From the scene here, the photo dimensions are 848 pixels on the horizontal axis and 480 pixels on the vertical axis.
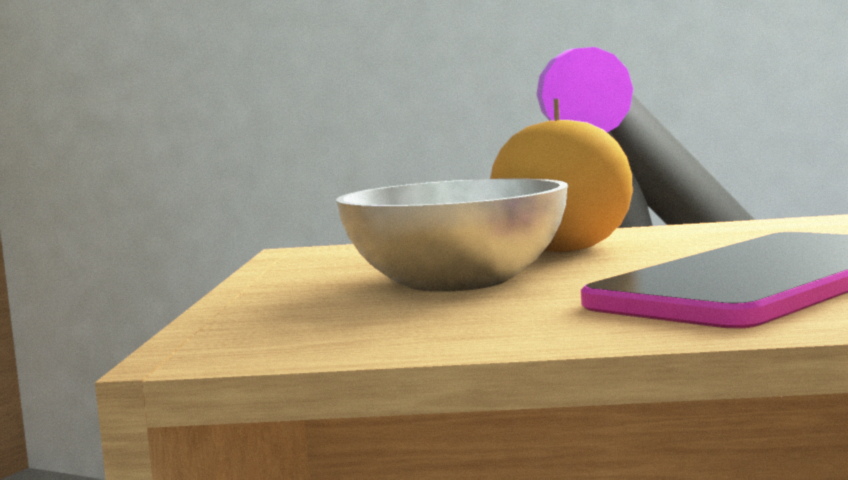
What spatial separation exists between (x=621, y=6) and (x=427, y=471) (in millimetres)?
2609

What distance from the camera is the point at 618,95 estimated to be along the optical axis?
39.22 inches

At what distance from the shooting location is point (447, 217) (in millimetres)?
420

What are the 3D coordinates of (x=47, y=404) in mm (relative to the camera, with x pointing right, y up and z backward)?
(-1466, -640, -4421)

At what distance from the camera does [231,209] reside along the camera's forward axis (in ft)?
12.54

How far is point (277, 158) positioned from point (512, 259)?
3308 millimetres

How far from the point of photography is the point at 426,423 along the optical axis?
61.0cm

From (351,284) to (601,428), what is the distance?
194 mm

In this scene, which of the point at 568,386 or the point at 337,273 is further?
the point at 337,273

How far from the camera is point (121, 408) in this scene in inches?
13.44

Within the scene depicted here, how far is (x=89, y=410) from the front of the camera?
4.31 meters

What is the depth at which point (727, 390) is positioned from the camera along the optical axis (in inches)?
13.04

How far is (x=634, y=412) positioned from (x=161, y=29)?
11.456 ft

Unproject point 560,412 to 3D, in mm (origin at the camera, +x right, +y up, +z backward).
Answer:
(73, -92, -605)

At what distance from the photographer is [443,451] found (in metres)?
0.61

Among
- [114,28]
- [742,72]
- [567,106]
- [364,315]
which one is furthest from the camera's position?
[114,28]

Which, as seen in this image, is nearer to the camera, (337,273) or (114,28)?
(337,273)
